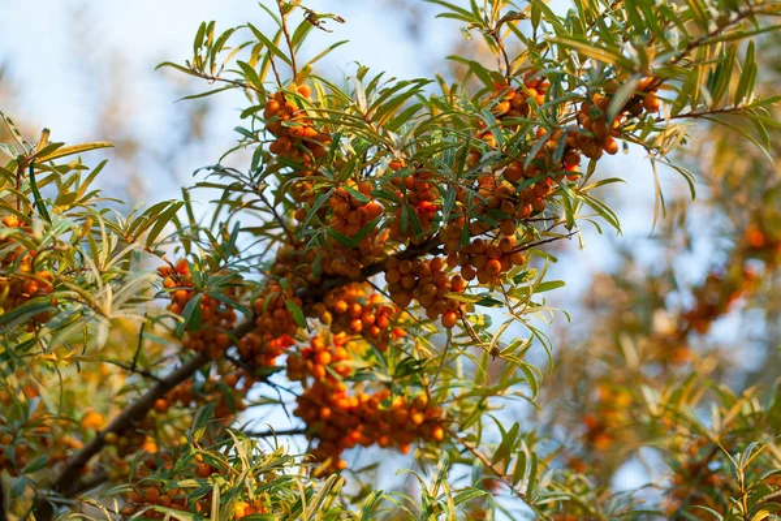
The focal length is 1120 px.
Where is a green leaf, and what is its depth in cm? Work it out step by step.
Location: (74, 150)
Edge pixels: (35, 159), (112, 143)
Apparent size = √((112 - 35)² + (159 - 143)²) = 79 px
Actual size ≈ 3.5 cm
Depth = focal length × actual size / apparent size = 1120 × 3.5 / 79 = 49.6 cm
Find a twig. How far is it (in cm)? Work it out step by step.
Location: (276, 433)
Edge pixels: (245, 434), (305, 431)
Apparent size = √((305 - 245)² + (434 - 431)²) = 60 px
Actual size ≈ 3.2 cm
Depth = focal length × actual size / apparent size = 1120 × 3.2 / 60 = 59.7 cm
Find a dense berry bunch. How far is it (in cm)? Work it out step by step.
Location: (365, 421)
Edge pixels: (294, 413), (441, 422)
Apparent size = √((441 - 294)² + (422 - 413)²) = 147 px
Actual size ≈ 7.7 cm
Depth = focal length × actual size / apparent size = 1120 × 7.7 / 147 = 58.7 cm
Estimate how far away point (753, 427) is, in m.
0.631
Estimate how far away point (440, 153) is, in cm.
49.3
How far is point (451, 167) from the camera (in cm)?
47.8
